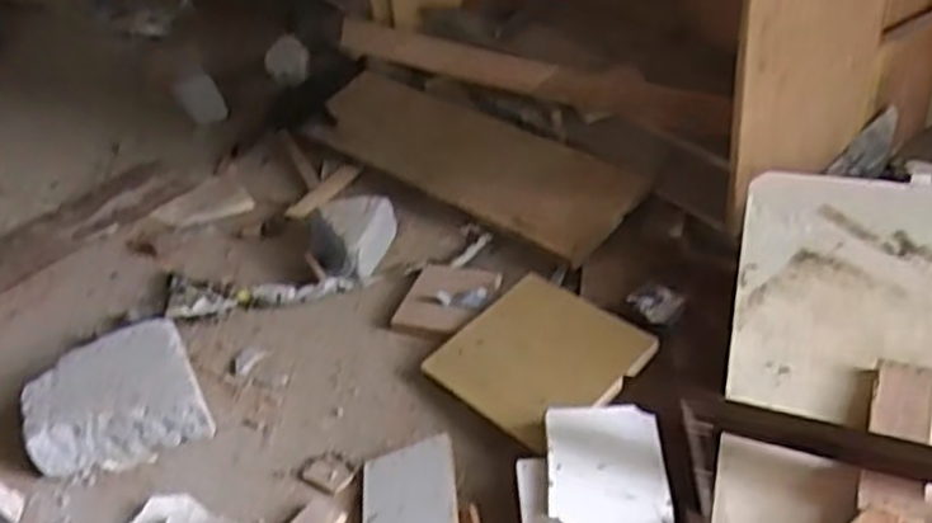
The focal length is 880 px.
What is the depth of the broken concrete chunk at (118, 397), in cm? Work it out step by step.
Edge pixels: (23, 438), (194, 372)
Actual size ≈ 22.8 cm
Apparent size = √((194 - 23)² + (438 - 372)²) = 183 px
Depth = focal length · actual size / apparent size = 880 · 22.8 / 183 = 109.6 cm
